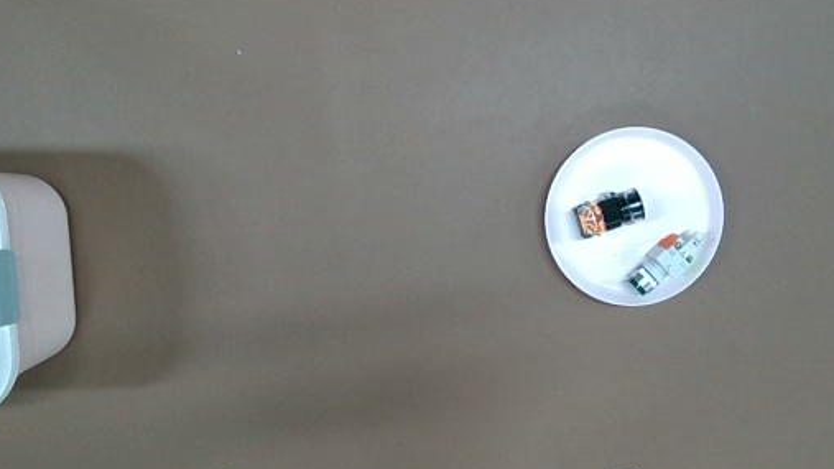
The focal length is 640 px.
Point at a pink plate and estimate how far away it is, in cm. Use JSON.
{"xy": [591, 265], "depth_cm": 67.4}
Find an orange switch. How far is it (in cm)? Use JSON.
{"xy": [607, 213], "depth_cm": 64.9}
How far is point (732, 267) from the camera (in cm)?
67.7
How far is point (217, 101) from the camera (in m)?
0.661
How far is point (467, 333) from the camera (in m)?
0.689
